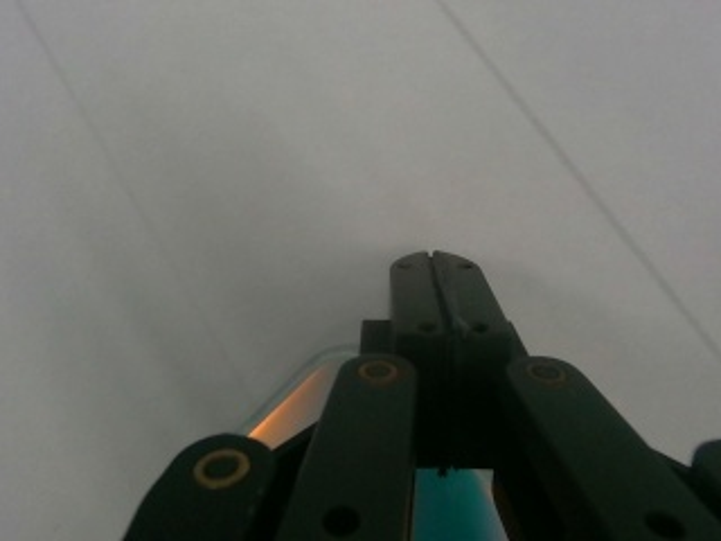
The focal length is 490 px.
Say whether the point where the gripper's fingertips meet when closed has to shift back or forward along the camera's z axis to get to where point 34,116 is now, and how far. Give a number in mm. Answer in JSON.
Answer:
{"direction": "forward", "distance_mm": 23}

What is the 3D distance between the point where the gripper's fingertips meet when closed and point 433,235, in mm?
15

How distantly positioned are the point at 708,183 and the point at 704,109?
0.017 m

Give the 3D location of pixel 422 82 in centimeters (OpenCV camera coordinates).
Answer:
(1.5, -4.6, 11.8)

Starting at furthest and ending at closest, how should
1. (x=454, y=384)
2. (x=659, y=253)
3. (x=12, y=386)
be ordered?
1. (x=12, y=386)
2. (x=659, y=253)
3. (x=454, y=384)

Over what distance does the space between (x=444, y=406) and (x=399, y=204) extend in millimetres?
54

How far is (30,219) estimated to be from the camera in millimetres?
132

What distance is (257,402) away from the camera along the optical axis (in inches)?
4.55

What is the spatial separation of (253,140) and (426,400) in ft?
0.263

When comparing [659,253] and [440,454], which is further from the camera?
[659,253]

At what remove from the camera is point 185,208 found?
124mm

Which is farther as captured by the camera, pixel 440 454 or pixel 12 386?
pixel 12 386

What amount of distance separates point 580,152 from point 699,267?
1.42 inches

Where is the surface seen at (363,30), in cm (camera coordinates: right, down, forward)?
(0.1, -6.0, 12.2)

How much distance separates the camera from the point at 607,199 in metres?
0.107

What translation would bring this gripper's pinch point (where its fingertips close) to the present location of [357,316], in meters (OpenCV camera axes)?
(-0.016, 0.004, 0.002)

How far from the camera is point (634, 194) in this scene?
4.18 inches

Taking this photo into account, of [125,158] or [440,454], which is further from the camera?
[125,158]

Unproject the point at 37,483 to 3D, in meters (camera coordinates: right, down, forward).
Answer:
(-0.078, 0.052, 0.123)

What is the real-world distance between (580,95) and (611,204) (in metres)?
0.027

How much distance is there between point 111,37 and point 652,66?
0.137 m

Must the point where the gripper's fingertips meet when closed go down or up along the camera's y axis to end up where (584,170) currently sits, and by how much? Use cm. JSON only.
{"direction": "up", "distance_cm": 2.9}

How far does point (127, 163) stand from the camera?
5.07 inches

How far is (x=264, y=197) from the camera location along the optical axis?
0.121 meters

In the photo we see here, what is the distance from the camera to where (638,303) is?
0.103 metres

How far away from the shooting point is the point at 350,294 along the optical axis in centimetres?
11.5

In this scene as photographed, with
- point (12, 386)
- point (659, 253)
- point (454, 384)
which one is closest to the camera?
point (454, 384)
